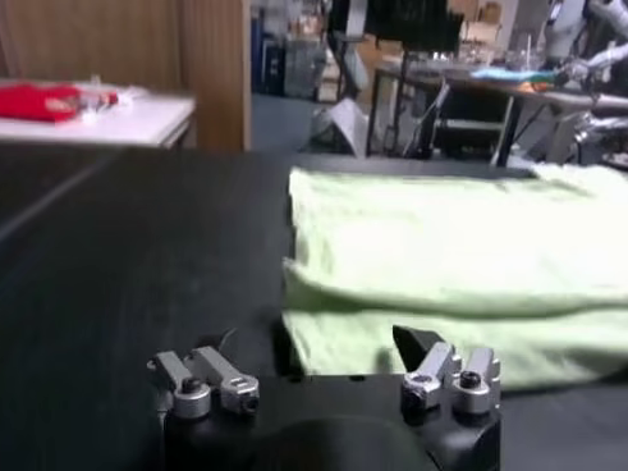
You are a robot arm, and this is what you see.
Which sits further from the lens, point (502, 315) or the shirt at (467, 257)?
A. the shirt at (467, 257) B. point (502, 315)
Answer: A. the shirt at (467, 257)
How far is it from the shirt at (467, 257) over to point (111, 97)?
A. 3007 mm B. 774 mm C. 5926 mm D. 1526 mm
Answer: B. 774 mm
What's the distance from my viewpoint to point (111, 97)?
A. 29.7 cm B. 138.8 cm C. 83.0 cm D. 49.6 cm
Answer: C. 83.0 cm
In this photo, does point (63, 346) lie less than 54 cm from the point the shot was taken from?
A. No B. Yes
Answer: B. Yes
